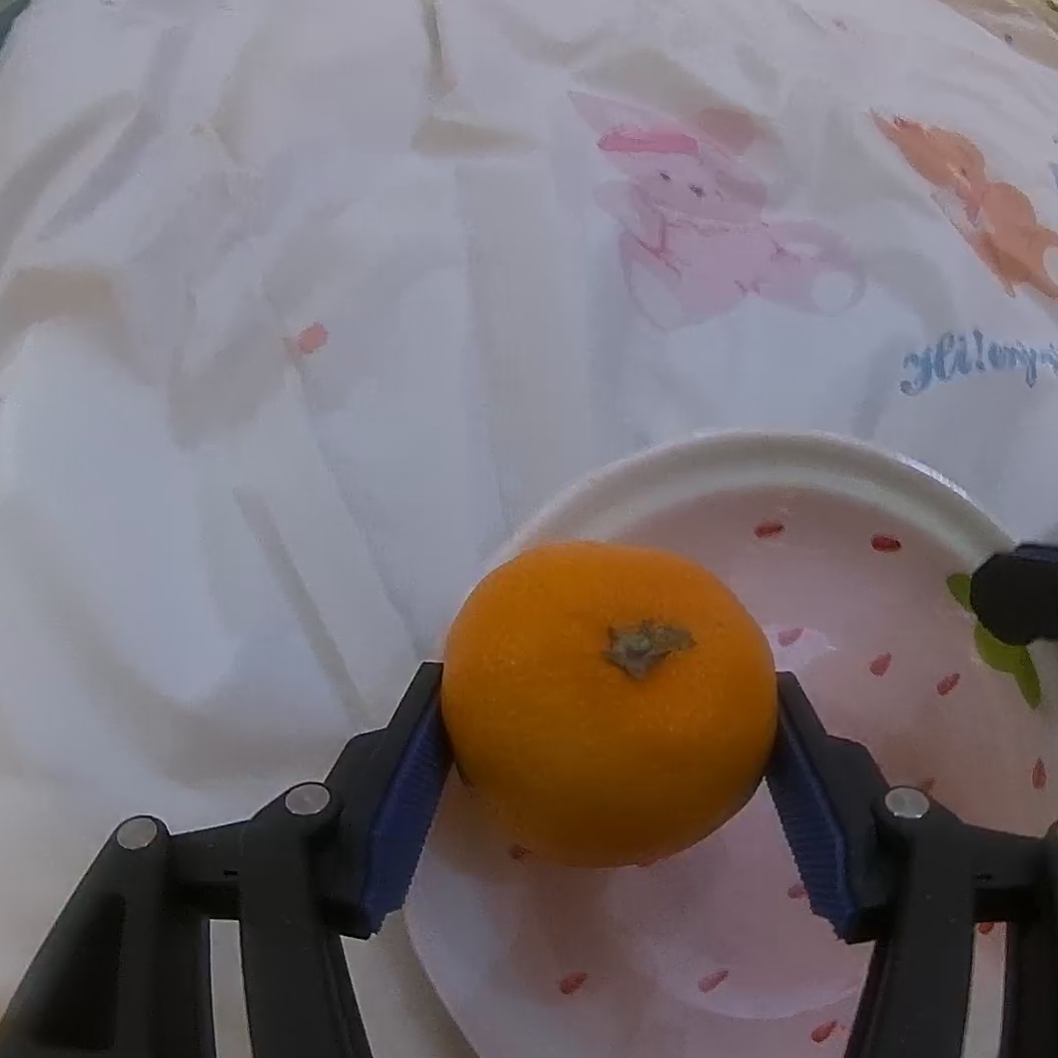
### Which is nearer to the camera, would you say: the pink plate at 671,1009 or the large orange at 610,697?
The large orange.

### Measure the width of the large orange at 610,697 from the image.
5.4 centimetres.

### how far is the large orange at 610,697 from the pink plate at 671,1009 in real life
10.4 centimetres.

